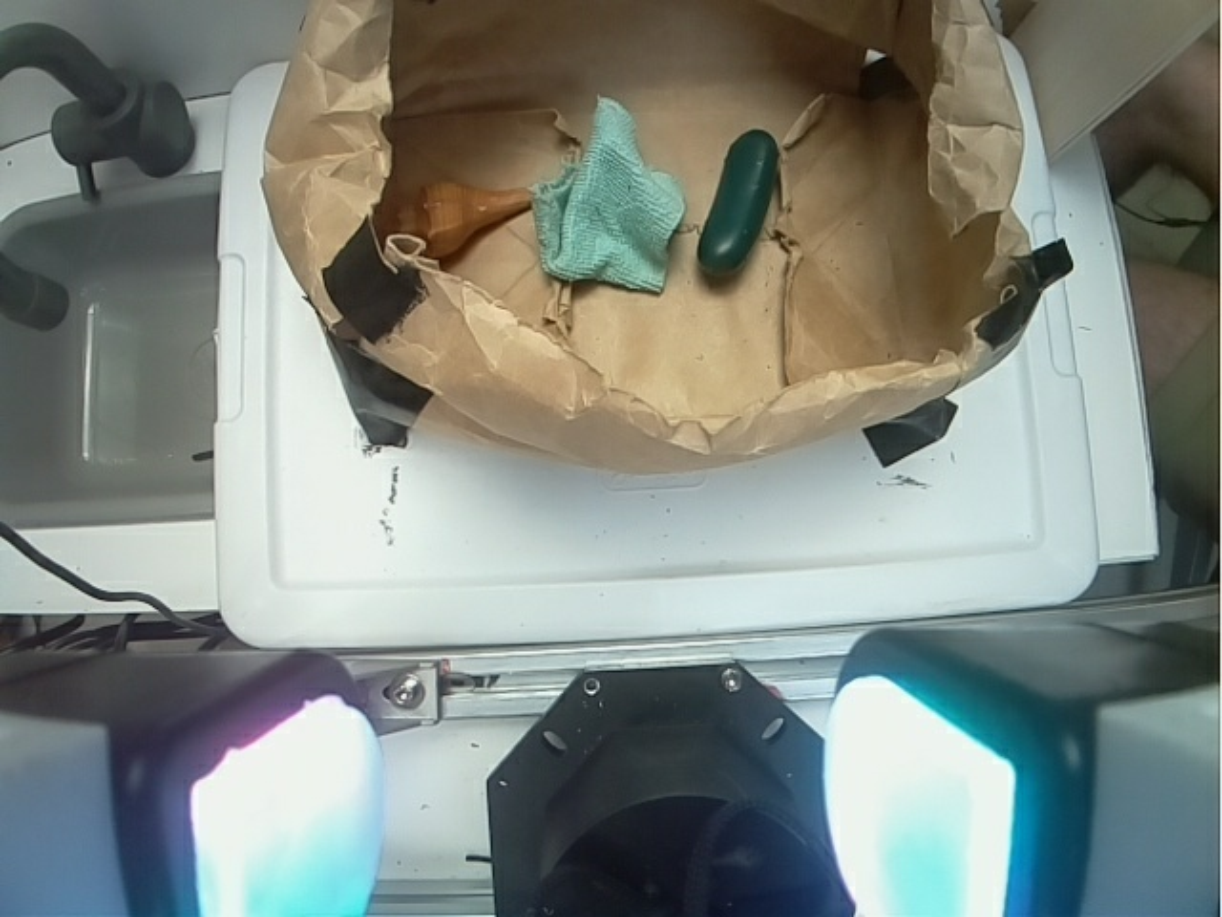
Question: Give an estimate of the overall length of the plastic pickle seen at (741, 201). Answer in a sentence.
Answer: I'd guess 7.2 centimetres.

Question: Can you estimate how far the white lid seen at (669, 535) is from the grey sink seen at (96, 363)? Answer in a sentence.
Answer: It comes to 34.3 centimetres.

Question: teleop here, will the plastic pickle seen at (741, 201) fit between the pads at 4 centimetres open?
Answer: Yep

Question: Camera-to-plastic pickle seen at (741, 201) range? Tell me briefly.
Answer: Maybe 27.7 centimetres.

Question: From where this photo was taken, how far away is the light teal cloth seen at (613, 197)? Answer in a sentence.
Answer: I'd estimate 27.5 centimetres.

Question: Which one's further back, the white lid seen at (669, 535) or the brown paper-lined bin seen at (629, 411)? Answer in a sentence.
Answer: The white lid is the more distant one.

